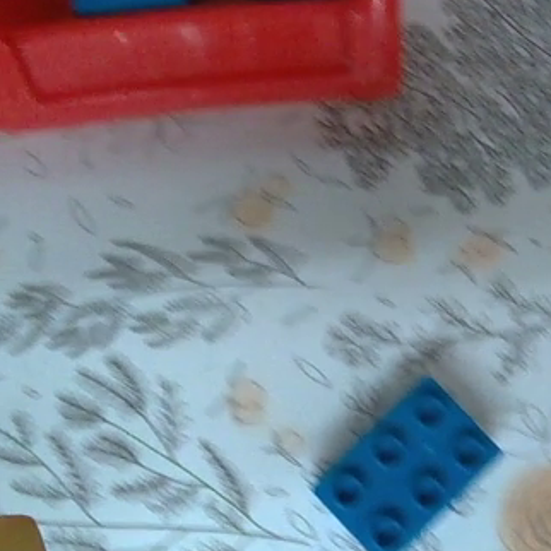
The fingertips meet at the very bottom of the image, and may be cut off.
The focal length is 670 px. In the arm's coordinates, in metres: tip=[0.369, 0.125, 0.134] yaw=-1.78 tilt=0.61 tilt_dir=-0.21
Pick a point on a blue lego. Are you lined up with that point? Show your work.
Blue lego: at (409, 466)
Spot straight below the gripper: (376, 477)
Error right in the image ≈ 0.010 m
Error up in the image ≈ 0.003 m
Image right, in the arm's axes = (cos(yaw), sin(yaw)) = (cos(-1.78), sin(-1.78)) = (-0.208, -0.978)
Image up, in the arm's axes = (-sin(yaw), cos(yaw)) = (0.978, -0.208)
Move = error right × image right + error up × image up = 0.010 × (-0.208, -0.978) + 0.003 × (0.978, -0.208) = (0.001, -0.010) m
Target = tip + move = (0.369, 0.125) + (0.001, -0.010) = (0.370, 0.115) m
Length of the move = √(0.001² + (-0.010)²) = 0.010 m
Lined up (within 0.02 m)? 0.010 < 0.02, so yes
